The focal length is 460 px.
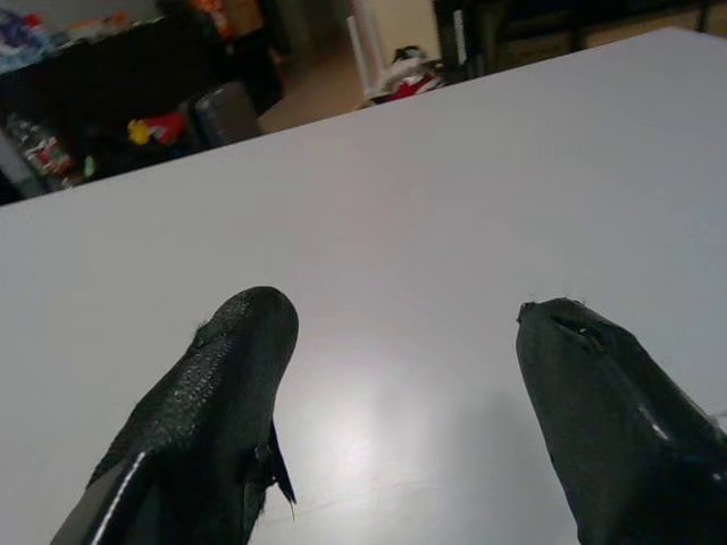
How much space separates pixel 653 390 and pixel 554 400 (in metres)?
0.02

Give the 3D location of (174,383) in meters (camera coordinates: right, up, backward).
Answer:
(-0.027, -0.015, -0.066)

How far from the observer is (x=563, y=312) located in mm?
85

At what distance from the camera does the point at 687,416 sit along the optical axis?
6.0cm

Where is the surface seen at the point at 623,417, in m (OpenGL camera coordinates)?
(0.036, -0.020, -0.065)

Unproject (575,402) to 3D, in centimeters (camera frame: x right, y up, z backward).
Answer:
(3.5, -2.1, -7.8)

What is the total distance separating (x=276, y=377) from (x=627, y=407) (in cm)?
6.0

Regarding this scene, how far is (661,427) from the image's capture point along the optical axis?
0.198ft

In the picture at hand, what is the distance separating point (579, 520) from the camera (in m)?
0.07

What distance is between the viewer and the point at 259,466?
0.251 ft

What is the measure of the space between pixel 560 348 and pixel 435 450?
12.1 cm

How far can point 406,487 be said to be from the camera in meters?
0.18

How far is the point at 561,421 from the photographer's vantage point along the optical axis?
0.273 feet

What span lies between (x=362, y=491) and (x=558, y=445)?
0.388 ft

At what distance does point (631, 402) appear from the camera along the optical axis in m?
0.06

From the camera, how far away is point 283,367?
9.7cm

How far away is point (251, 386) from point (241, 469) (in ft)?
0.04

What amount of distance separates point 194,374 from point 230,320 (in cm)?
1.6
